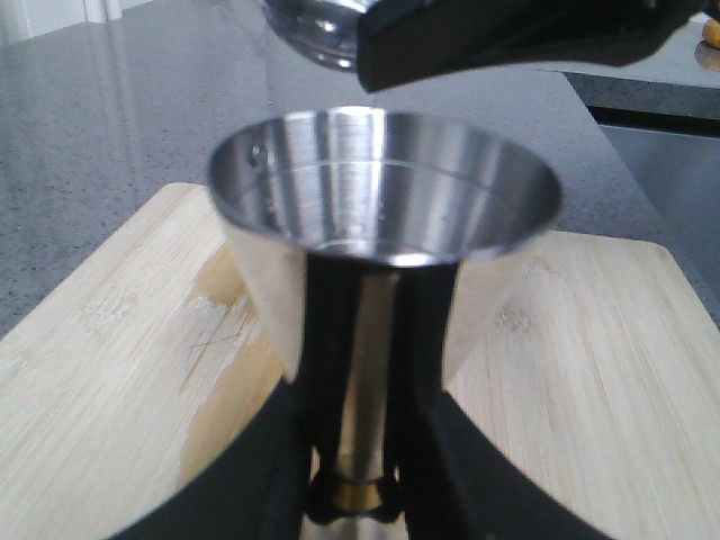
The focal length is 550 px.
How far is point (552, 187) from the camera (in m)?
0.075
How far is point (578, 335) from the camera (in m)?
0.229
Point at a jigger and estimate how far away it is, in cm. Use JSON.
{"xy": [384, 230], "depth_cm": 10.5}
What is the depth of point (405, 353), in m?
0.066
